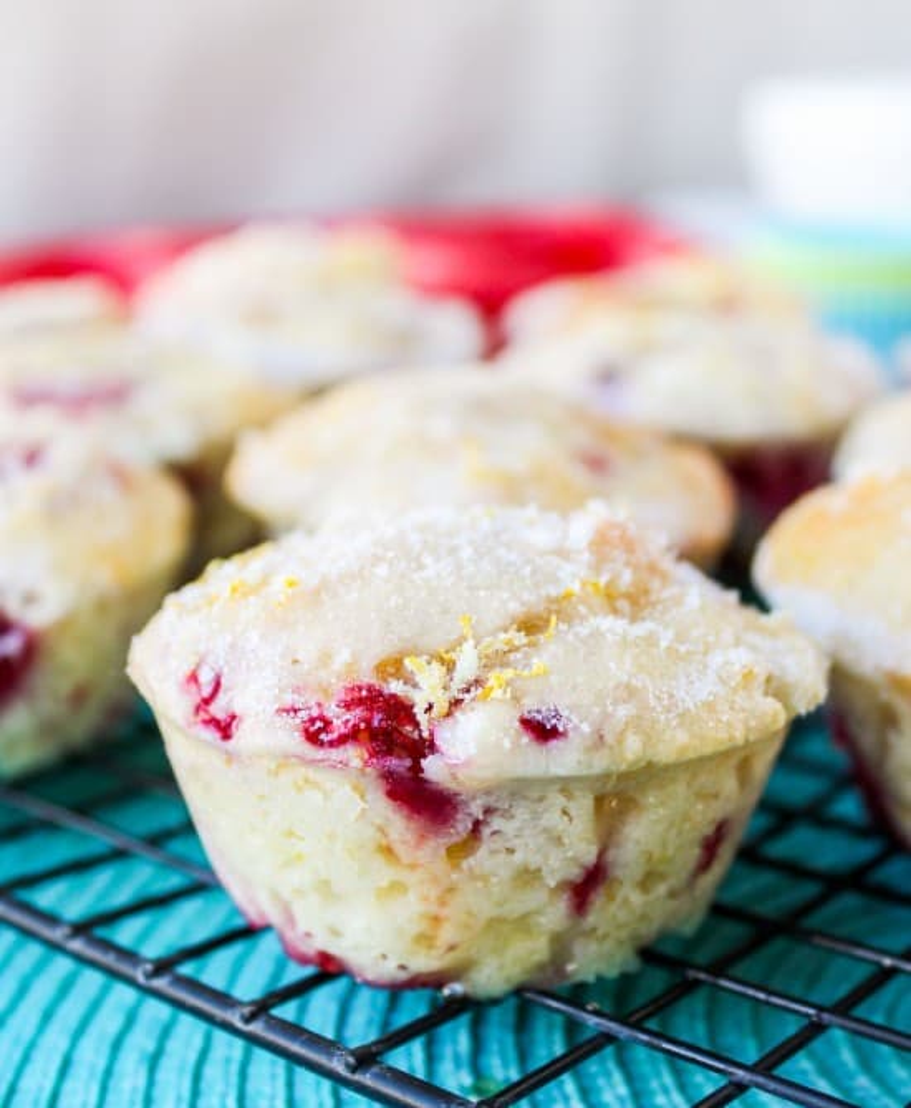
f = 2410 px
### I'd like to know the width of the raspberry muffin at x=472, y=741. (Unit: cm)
7.0

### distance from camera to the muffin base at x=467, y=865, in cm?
26.9

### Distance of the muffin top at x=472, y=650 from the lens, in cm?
26.8

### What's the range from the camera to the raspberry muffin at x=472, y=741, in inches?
10.2

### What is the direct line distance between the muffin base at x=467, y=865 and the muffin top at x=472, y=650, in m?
0.024

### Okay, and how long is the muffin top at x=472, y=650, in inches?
3.1

